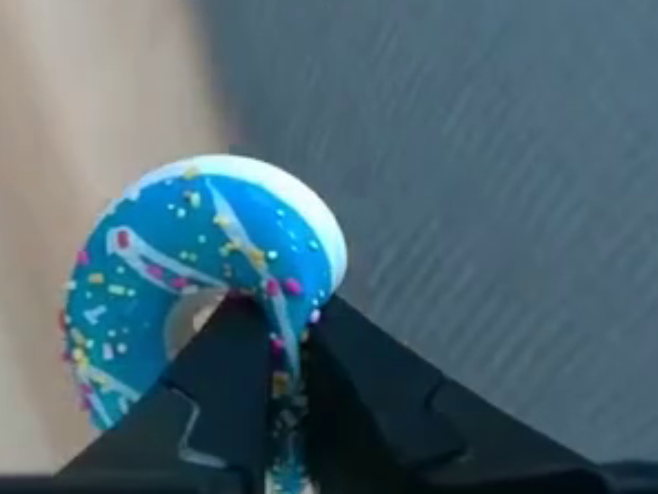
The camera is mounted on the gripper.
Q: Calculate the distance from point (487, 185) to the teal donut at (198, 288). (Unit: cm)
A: Approx. 6.8 cm
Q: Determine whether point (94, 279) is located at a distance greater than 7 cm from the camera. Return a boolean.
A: True
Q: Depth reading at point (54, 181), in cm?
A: Approx. 15.4 cm
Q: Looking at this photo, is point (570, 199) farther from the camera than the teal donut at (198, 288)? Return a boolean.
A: True
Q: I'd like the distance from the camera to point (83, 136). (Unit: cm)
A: Approx. 15.3 cm
